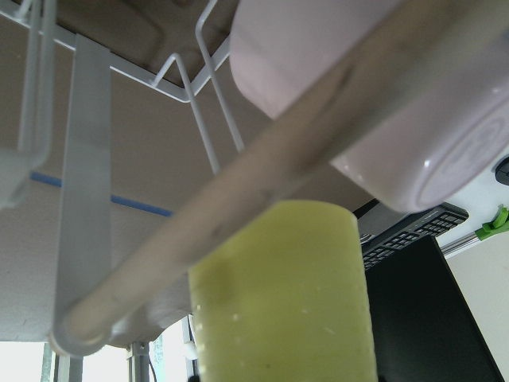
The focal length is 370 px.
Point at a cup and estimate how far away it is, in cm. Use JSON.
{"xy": [280, 294], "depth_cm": 12.0}
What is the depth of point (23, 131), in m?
0.092
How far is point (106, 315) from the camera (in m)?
0.107
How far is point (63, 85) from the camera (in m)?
0.236
